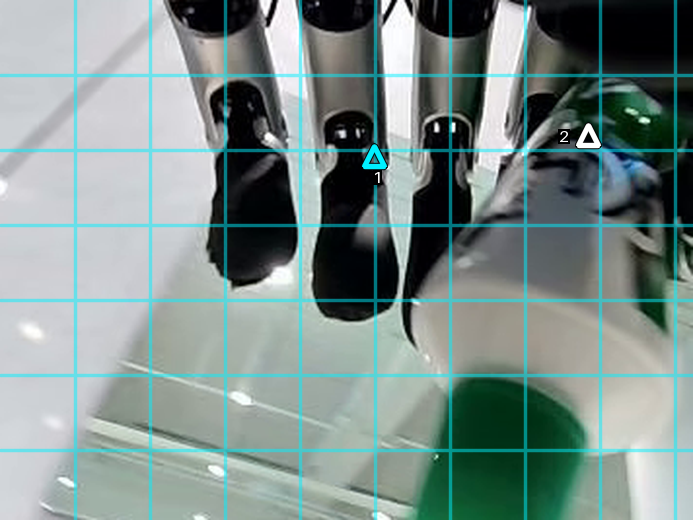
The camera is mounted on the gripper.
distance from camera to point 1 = 13.5 centimetres
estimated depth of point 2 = 11.3 centimetres
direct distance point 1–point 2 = 4.7 centimetres
